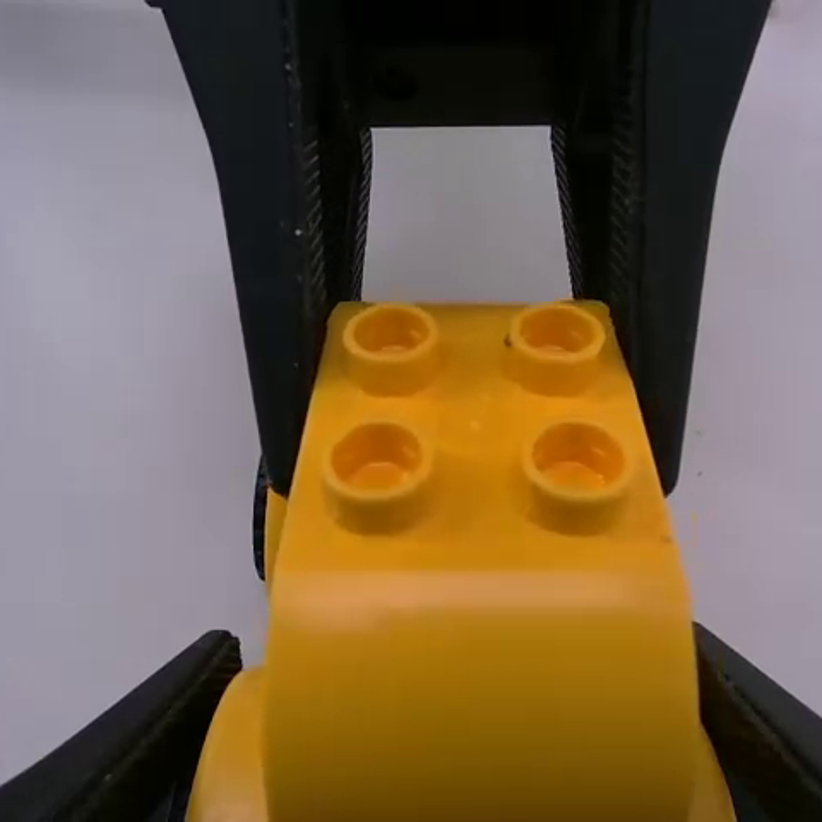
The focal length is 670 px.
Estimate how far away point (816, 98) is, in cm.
30.2
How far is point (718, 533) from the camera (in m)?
0.13
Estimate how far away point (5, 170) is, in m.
0.21
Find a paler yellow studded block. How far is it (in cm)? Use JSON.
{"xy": [482, 649], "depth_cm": 5.4}
